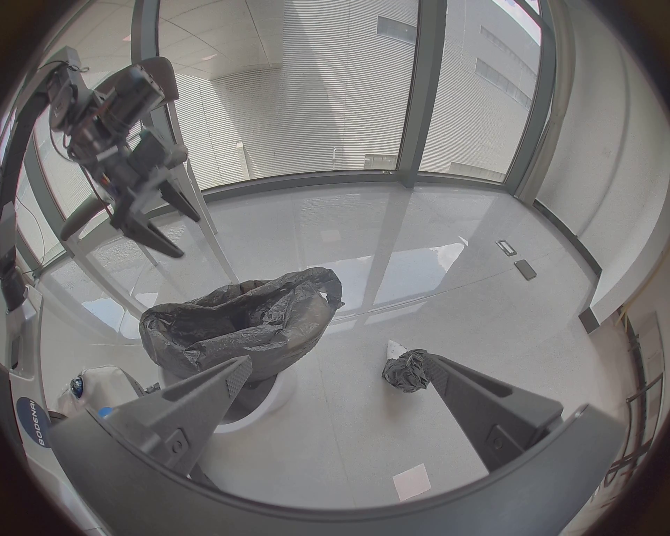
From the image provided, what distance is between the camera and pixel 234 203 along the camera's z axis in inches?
35.79

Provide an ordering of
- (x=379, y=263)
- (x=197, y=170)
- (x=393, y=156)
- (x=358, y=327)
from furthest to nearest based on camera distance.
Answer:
(x=393, y=156) → (x=197, y=170) → (x=379, y=263) → (x=358, y=327)

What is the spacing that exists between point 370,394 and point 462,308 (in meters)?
0.40

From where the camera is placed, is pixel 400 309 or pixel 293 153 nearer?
pixel 400 309

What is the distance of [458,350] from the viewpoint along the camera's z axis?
0.42 meters

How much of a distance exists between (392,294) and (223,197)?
1.06 metres

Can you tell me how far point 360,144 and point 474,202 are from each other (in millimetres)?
869

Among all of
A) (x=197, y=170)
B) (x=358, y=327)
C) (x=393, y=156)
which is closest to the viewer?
(x=358, y=327)

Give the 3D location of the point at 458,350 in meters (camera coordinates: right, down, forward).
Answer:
(0.350, 0.230, 0.421)

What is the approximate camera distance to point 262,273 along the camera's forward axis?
59.8cm

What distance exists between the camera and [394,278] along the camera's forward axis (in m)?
0.59

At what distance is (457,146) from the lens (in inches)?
40.15

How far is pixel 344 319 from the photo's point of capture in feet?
1.63

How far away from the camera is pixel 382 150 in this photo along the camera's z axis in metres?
1.00

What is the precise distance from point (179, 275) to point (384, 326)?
772mm

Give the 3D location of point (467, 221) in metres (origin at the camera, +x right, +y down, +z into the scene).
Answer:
(0.742, -0.266, 0.849)

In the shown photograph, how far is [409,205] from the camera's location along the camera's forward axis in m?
0.92

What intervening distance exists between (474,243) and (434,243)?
0.24 metres

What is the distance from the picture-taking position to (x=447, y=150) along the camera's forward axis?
104.2cm

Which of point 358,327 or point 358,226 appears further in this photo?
point 358,226

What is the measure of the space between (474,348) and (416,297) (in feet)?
0.79

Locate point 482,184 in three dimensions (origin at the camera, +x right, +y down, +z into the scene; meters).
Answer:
(1.310, -0.753, 1.234)
